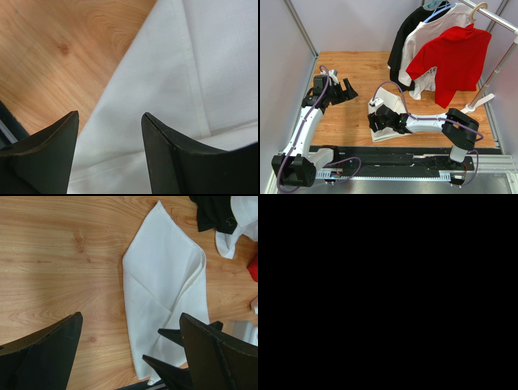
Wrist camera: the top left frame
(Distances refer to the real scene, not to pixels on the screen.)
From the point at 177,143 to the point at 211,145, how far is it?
11.2 centimetres

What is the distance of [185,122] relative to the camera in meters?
0.180

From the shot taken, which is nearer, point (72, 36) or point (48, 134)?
point (48, 134)

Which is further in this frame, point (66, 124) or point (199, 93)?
point (199, 93)

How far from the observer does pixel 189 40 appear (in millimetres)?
175

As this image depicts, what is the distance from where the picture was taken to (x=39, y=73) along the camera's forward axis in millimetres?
208

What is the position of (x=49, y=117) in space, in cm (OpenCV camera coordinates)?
(-10.0, 2.6, 20.8)

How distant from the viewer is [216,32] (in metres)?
0.171

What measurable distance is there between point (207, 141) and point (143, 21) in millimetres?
136

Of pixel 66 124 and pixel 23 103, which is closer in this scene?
pixel 66 124

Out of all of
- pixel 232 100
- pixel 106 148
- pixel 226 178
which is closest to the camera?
pixel 226 178

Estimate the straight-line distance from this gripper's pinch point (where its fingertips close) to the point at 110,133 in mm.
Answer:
52

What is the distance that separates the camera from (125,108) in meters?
0.190

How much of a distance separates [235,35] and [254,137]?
0.095 meters

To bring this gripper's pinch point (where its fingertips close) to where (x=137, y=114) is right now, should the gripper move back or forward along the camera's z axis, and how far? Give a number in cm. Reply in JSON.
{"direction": "forward", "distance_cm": 3.9}

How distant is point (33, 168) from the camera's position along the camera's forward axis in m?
0.063

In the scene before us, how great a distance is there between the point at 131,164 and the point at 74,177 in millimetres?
74

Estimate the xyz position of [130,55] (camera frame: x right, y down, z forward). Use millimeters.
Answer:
(1, -43, 185)

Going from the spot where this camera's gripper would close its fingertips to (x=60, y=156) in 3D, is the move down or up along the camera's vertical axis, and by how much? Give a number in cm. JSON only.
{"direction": "down", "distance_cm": 1.7}

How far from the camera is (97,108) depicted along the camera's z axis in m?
0.196

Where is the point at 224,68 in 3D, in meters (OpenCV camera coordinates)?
(0.089, -0.027, 0.171)

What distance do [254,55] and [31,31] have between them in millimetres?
243

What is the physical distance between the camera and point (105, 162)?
0.648ft

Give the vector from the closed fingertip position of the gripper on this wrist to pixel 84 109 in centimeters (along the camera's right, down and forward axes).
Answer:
(-3.4, -0.2, 5.1)

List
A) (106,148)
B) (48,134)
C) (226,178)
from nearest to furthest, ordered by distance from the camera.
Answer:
(226,178) → (48,134) → (106,148)

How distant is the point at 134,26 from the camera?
18.5 centimetres

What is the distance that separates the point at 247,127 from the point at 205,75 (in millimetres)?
60
